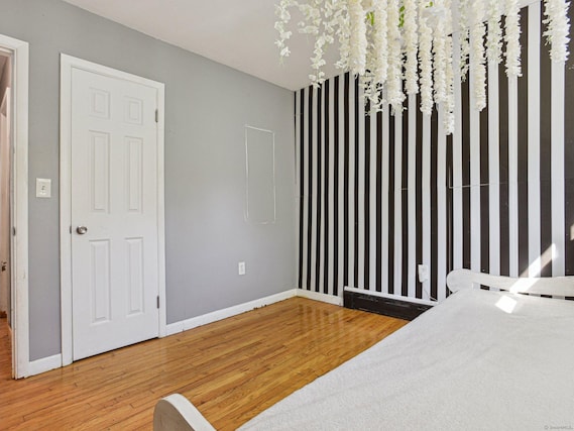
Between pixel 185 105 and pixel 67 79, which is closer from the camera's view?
pixel 67 79

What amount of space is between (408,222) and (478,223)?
0.57 metres

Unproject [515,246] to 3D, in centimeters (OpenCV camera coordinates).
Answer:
(164, 22, 236)

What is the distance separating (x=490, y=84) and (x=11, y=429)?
361 centimetres

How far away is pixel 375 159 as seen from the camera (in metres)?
3.13

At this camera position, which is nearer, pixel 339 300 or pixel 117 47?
pixel 117 47

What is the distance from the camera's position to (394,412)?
746 mm

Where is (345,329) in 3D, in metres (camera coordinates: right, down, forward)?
(0.49, 0.97, 2.74)

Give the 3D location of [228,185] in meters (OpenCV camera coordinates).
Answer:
(-0.58, -0.30, 3.15)

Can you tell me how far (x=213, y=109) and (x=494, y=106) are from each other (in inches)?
91.3

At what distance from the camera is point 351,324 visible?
2855 mm

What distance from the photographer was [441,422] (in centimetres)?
72

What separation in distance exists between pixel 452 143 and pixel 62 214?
297cm

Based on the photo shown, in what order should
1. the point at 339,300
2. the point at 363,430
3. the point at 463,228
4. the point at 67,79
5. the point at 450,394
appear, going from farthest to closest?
1. the point at 339,300
2. the point at 463,228
3. the point at 67,79
4. the point at 450,394
5. the point at 363,430

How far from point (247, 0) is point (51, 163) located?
1711mm

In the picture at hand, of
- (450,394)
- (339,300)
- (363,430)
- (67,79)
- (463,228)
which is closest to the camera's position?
(363,430)

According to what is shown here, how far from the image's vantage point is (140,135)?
2477 mm

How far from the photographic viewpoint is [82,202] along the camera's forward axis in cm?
219

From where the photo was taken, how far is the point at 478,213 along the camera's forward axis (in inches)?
99.3

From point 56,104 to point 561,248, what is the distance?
3488 millimetres

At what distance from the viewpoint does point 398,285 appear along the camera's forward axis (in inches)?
118

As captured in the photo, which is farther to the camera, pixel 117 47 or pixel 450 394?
pixel 117 47

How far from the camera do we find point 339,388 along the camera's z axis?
845 mm
